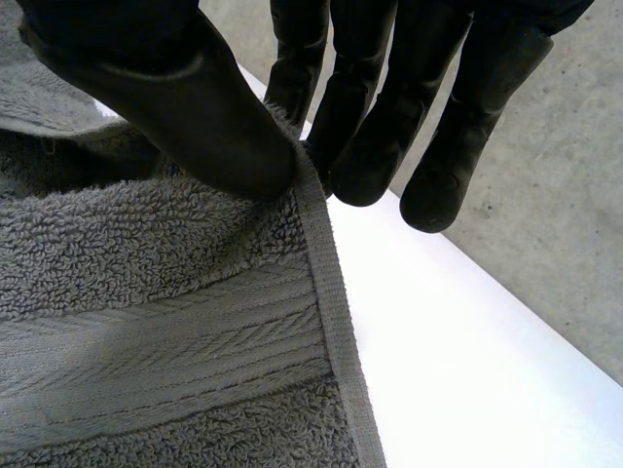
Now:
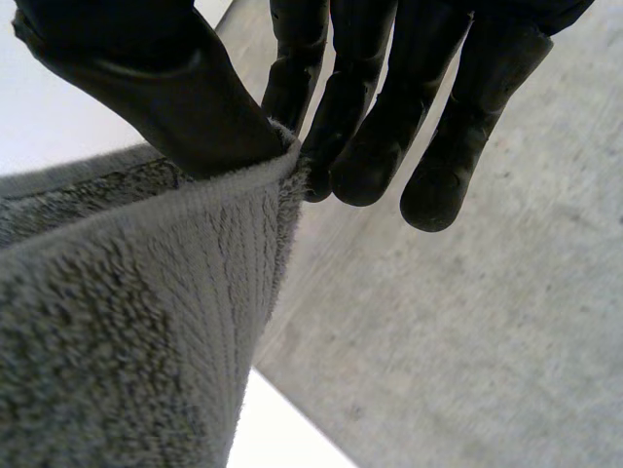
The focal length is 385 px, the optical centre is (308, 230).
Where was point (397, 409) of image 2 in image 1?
[545, 204]
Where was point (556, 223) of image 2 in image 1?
out of view
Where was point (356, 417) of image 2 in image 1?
[487, 216]
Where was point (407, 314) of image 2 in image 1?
[580, 78]
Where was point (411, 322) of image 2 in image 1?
[585, 89]
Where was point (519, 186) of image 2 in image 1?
out of view
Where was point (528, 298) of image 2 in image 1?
out of view
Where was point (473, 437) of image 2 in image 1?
out of view
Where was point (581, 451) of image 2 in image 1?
out of view
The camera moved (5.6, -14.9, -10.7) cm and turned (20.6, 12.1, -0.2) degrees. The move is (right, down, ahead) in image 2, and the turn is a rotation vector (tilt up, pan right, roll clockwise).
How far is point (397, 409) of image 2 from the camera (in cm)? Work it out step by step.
Match in image 1: (545, 204)
Lens distortion: small
Corrected for the turn = (545, 204) rotated by (-20.6, -12.1, 0.2) degrees = (451, 342)
Parallax in y = 342 - 409 = -67 px
Pixels from centre = 342 - 230 = 112 px
Depth = (focal length * move down - pixels from centre * move ahead) / parallax = (385 * (-14.9) - 112 * (-10.7)) / (-67) = (-5736.5 - (-1198.4)) / (-67) = -4538.1 / (-67) = 67.7 cm
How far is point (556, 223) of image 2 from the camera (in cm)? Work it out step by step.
Match in image 1: out of view, so can't triangulate
Estimated depth: about 63.0 cm
